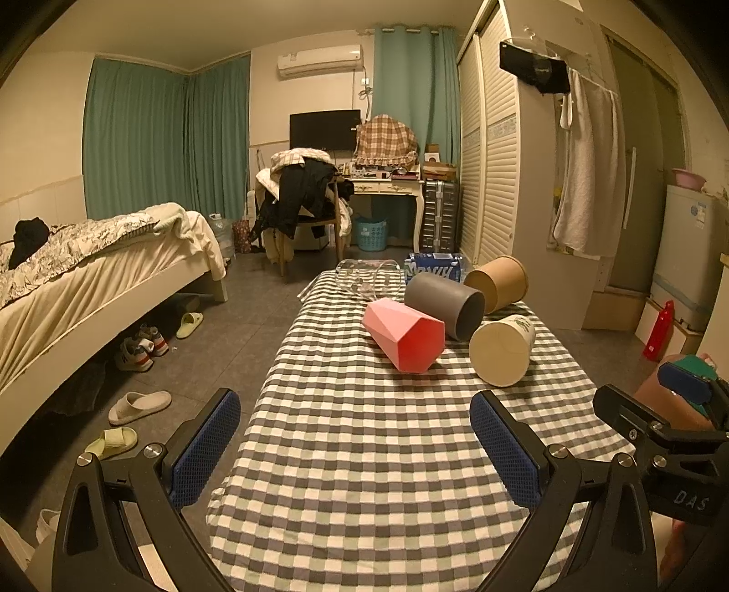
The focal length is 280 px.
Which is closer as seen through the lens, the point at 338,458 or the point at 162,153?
the point at 338,458

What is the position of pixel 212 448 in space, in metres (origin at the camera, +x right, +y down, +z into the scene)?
(-0.049, 0.047, 0.080)

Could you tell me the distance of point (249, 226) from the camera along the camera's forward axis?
2.700 m

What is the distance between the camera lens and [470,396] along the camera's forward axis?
10.44 inches

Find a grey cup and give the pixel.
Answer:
(444, 305)

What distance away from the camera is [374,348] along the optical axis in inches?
13.48

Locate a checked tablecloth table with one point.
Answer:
(364, 455)

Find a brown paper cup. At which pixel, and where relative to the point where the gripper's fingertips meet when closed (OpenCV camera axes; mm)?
(499, 282), offset (220, -79, 256)

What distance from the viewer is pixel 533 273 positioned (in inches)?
48.24

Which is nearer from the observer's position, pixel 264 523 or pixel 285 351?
pixel 264 523

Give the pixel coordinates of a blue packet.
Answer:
(433, 268)

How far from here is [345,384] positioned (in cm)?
28.7

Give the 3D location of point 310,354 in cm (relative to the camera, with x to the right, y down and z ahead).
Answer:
(-5.3, 5.2, 33.5)

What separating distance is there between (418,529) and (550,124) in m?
1.553

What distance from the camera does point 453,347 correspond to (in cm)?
34.4

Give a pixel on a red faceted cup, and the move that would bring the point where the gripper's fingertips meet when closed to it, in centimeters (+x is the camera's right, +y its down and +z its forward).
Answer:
(405, 334), offset (5.1, -1.1, 14.4)

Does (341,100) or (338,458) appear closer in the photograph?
(338,458)

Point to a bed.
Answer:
(91,282)

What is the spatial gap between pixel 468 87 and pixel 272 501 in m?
2.779

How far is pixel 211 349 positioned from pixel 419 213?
1.906 m

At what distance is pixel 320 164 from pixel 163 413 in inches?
62.93

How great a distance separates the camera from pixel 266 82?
2243mm

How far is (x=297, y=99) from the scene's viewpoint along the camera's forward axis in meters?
2.301
